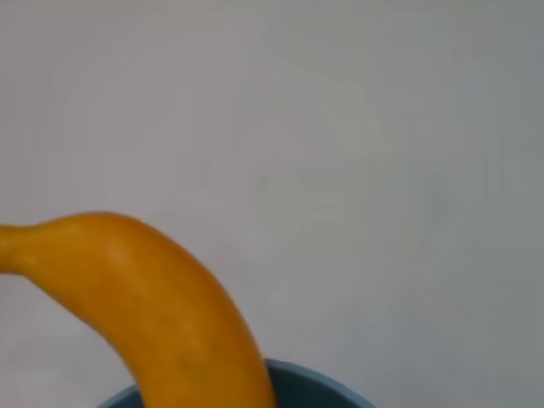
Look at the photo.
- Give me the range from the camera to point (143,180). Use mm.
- Approximately 366 millimeters.
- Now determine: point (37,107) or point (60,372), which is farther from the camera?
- That would be point (37,107).
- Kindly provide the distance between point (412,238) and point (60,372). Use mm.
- Approximately 173 millimeters.
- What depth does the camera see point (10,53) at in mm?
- I'd estimate 475 millimeters.
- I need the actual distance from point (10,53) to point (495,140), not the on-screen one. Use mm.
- ~338 millimeters
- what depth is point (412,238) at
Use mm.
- 308 millimeters, roughly.
